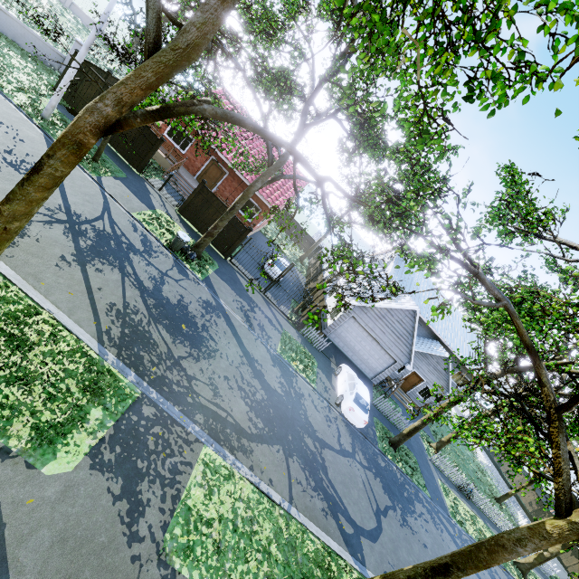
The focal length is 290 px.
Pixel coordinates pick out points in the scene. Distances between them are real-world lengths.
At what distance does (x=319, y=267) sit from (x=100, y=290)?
75.4ft

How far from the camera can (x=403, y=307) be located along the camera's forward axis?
19812mm

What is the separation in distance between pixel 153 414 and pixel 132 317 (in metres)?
3.38

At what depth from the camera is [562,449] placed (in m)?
6.19

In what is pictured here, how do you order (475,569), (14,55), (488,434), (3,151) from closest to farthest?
(475,569) < (488,434) < (3,151) < (14,55)

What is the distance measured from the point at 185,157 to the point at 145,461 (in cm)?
2123

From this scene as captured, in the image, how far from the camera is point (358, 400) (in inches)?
691

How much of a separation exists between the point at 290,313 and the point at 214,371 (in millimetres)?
10274

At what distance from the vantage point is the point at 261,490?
28.4 feet

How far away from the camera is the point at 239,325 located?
14.4m

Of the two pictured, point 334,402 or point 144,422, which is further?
point 334,402

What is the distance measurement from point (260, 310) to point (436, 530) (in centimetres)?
1491

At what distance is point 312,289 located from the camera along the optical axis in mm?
24906

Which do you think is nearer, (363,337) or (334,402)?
(334,402)

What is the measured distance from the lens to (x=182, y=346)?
10.3m

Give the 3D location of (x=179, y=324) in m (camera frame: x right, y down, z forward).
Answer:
(-4.17, 1.32, 10.99)

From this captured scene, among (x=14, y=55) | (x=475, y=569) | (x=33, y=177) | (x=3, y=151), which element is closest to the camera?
(x=33, y=177)

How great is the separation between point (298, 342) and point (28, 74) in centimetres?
2087

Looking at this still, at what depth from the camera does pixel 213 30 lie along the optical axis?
494 centimetres

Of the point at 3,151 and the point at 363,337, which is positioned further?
the point at 363,337

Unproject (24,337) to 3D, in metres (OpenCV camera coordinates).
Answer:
(-6.00, 1.10, 6.56)

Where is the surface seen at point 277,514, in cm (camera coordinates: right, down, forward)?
(-36, 661, 852)

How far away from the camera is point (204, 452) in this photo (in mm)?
8031
